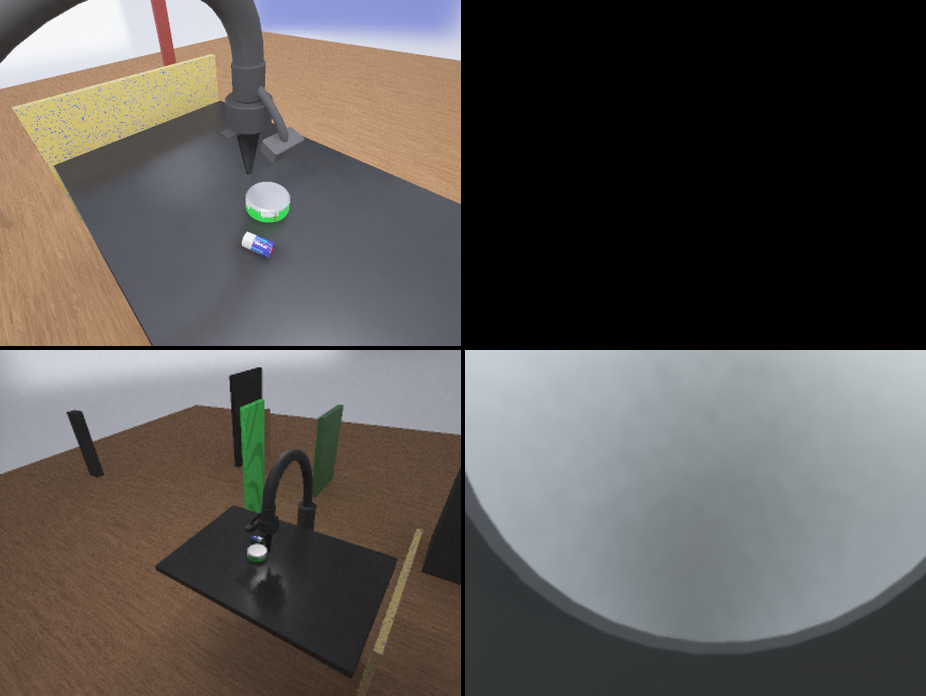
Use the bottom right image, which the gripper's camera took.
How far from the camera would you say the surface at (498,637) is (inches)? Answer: 5.9
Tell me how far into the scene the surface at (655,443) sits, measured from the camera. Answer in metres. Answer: 0.105
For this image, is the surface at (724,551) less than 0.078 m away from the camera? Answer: No
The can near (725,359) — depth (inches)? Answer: 4.0
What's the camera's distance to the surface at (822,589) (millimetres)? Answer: 113
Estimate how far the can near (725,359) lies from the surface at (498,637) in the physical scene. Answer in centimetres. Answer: 7.9
